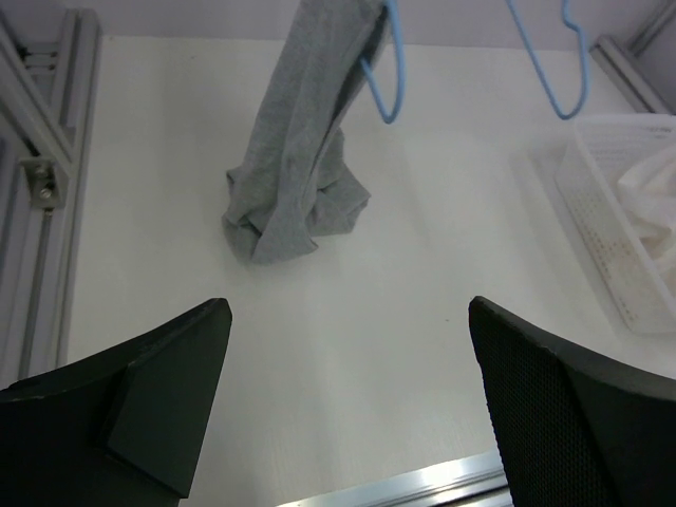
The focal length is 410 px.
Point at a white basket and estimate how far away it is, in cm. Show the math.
Location: (608, 145)
Opposite edges: (615, 116), (615, 301)
Apparent size = 301 − 116 = 185 px
Real size ≈ 28.0 cm
Distance from the camera = focal length × real size / apparent size = 410 × 28.0 / 185 = 62.1 cm
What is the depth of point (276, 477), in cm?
40.6
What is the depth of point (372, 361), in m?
0.480
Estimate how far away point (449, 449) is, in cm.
44.9
